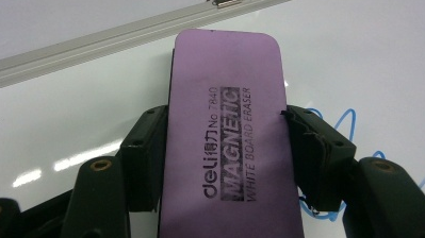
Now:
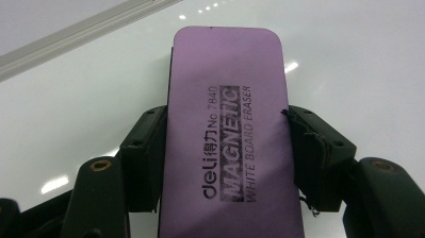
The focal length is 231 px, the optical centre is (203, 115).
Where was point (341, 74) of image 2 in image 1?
[400, 105]
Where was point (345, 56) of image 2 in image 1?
[403, 88]
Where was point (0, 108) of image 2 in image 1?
[55, 98]
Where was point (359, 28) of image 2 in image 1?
[414, 63]
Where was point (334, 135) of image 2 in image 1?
on the gripper
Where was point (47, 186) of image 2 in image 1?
hidden
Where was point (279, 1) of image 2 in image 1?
[339, 27]
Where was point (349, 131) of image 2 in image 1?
[411, 161]
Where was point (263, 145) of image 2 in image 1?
moved
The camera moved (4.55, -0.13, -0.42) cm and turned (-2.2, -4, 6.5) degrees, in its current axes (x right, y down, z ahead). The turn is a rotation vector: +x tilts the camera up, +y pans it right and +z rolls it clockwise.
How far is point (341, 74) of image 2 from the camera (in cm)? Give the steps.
Match in image 1: (400, 105)
Lens distortion: small
With the camera's turn undone = (400, 105) rotated by (2.2, 4, -6.5) degrees = (427, 70)
Shift in x = 427 - 341 = 86 px
Pixels from centre = 427 - 203 = 224 px
Depth = (focal length * move right - pixels from centre * move ahead) / shift = (231 * 4.55 - 224 * (-0.42)) / 86 = (1051.05 - (-94.08)) / 86 = 1145.13 / 86 = 13.3 cm
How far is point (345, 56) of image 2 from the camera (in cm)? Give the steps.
Match in image 1: (403, 88)
Lens distortion: small
With the camera's turn undone = (403, 88) rotated by (2.2, 4, -6.5) degrees = (429, 52)
Shift in x = 429 - 345 = 84 px
Pixels from centre = 429 - 203 = 226 px
Depth = (focal length * move right - pixels from centre * move ahead) / shift = (231 * 4.55 - 226 * (-0.42)) / 84 = (1051.05 - (-94.92)) / 84 = 1145.97 / 84 = 13.6 cm
